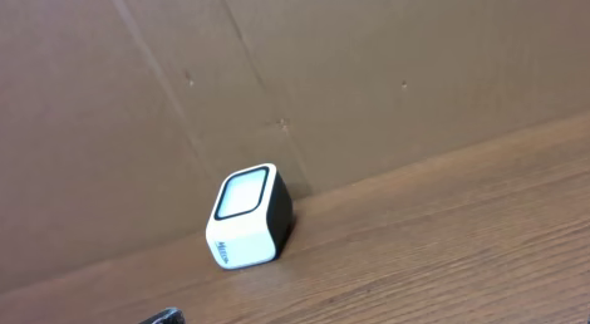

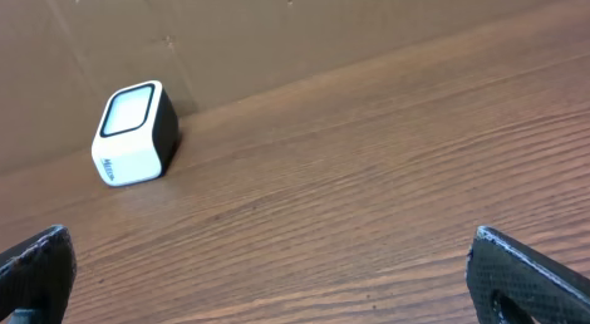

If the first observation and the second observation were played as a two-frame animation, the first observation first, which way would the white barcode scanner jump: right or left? left
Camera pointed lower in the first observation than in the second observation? no
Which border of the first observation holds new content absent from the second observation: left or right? left
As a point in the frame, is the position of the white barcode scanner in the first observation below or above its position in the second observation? below
